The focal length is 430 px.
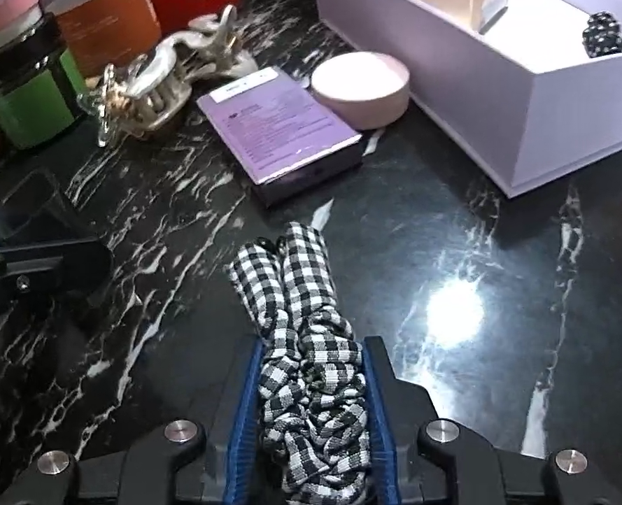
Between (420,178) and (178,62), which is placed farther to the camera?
(178,62)

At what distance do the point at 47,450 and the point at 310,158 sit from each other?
0.158 m

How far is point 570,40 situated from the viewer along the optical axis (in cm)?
24.2

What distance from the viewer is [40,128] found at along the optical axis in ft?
0.790

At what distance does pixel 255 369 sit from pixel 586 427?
104 mm

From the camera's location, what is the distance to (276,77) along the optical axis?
22.2 cm

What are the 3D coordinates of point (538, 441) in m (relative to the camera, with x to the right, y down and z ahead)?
(0.069, 0.058, 0.109)

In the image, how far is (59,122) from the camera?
247mm

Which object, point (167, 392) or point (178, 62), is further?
point (178, 62)

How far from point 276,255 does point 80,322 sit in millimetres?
91

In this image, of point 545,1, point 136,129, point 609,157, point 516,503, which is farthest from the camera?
point 545,1

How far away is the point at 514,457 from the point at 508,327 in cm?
6.9

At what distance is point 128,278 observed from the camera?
17.2 centimetres

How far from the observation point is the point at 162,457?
70mm

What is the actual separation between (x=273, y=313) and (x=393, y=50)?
16.7 cm

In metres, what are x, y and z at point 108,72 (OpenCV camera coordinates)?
(-0.126, -0.110, 0.229)

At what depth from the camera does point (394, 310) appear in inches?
5.73

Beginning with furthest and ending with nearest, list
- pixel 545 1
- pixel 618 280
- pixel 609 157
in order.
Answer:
pixel 545 1, pixel 609 157, pixel 618 280

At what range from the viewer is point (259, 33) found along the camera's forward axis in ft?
0.990

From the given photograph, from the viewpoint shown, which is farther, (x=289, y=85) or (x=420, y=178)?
(x=289, y=85)

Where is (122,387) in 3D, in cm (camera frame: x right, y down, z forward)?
(-6.8, 4.9, 14.1)

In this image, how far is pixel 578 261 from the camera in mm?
144

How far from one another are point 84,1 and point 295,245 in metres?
0.243
